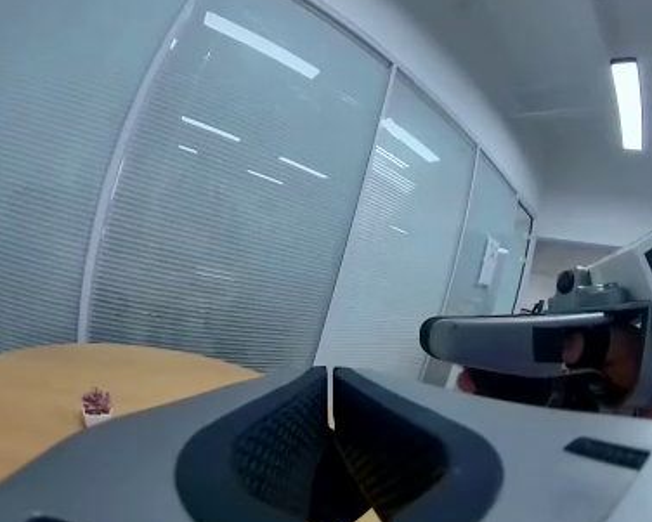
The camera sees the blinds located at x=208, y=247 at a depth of 1.04 m.
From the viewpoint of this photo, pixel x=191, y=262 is 1.01 m away.
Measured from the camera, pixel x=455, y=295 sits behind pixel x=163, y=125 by 1.27 m.
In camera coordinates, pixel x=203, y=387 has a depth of 0.66 m.
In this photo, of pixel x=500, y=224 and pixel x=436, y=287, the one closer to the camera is pixel x=436, y=287.
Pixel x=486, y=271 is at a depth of 2.36 m.
